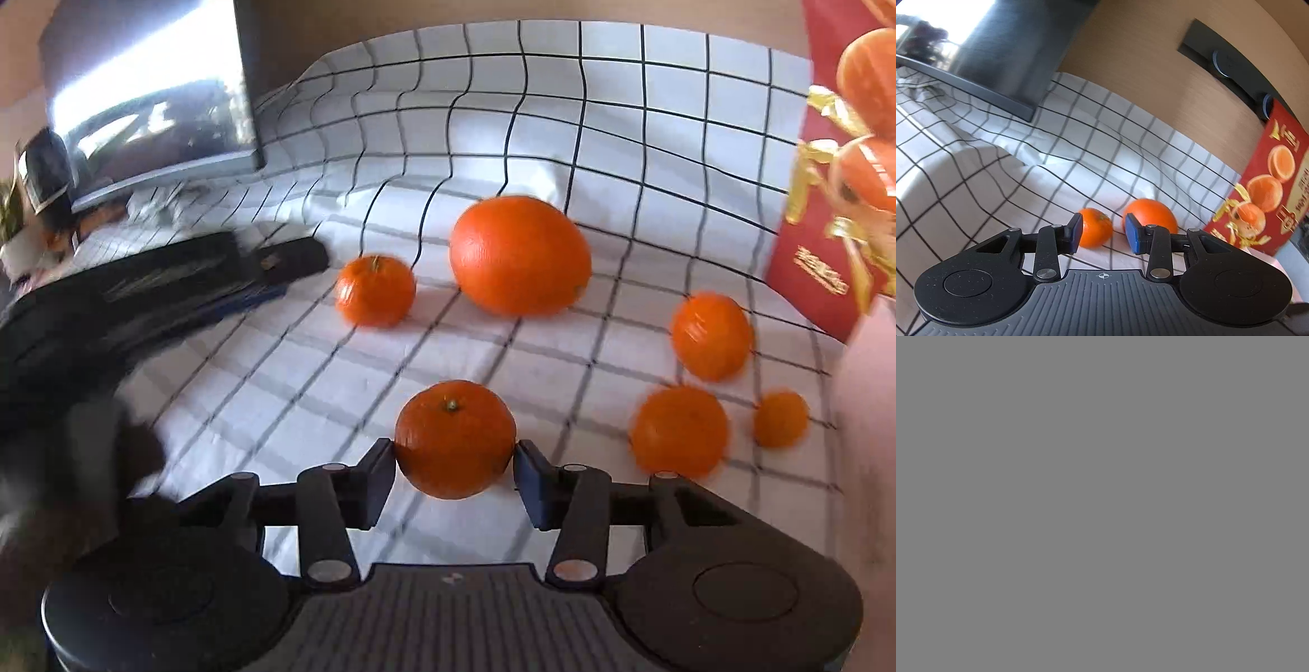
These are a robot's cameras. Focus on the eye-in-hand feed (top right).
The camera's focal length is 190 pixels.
Prompt: What's the depth to the mandarin at (1095,227) in cm? A rough figure will do.
Response: ~20 centimeters

Prompt: How far into the scene is the spot at pixel (991,168), counting from the camera in cm? A rough figure will do.
Response: ~21 centimeters

Prompt: I'd like to know which is nearer the camera: the dark monitor at (994,51) or the spot at pixel (1116,120).
Response: the dark monitor at (994,51)

